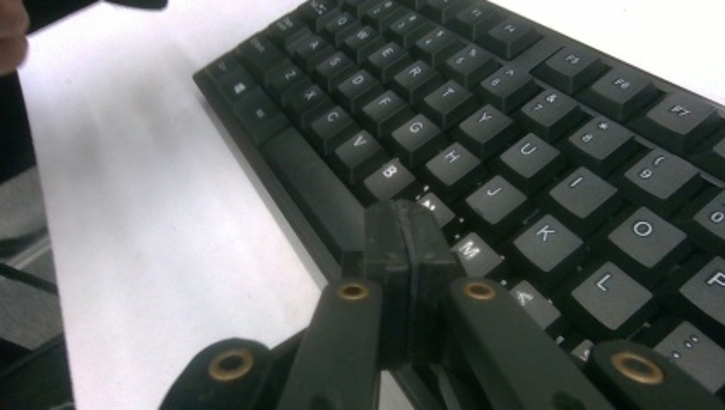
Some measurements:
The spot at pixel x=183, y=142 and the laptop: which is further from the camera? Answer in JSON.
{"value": null}
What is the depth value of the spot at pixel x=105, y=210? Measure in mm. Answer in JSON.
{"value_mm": 175}
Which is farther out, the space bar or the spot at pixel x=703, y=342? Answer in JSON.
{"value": "space bar"}
